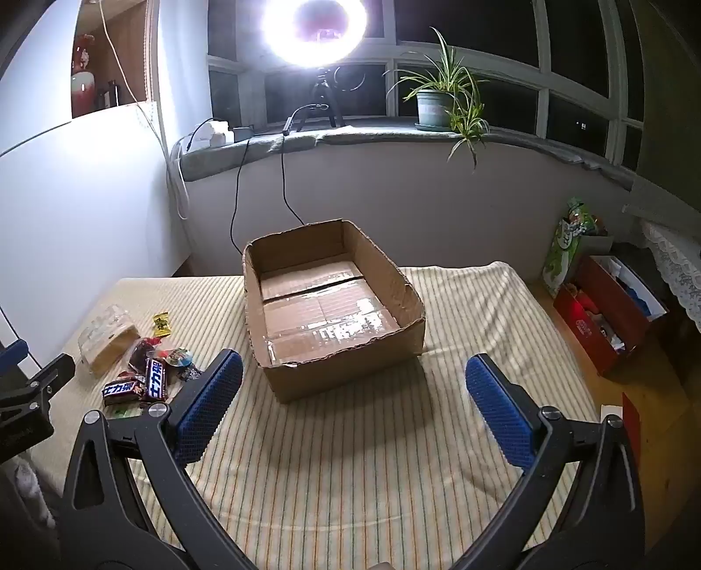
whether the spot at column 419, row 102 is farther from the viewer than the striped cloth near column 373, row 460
Yes.
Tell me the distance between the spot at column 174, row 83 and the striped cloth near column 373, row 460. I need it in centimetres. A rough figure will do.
100
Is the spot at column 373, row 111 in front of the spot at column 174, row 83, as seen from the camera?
No.
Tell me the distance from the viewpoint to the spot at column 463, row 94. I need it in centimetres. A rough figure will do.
51
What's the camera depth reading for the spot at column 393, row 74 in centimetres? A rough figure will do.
105
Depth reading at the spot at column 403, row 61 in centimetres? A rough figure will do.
99
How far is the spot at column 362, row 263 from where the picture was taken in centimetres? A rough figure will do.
41
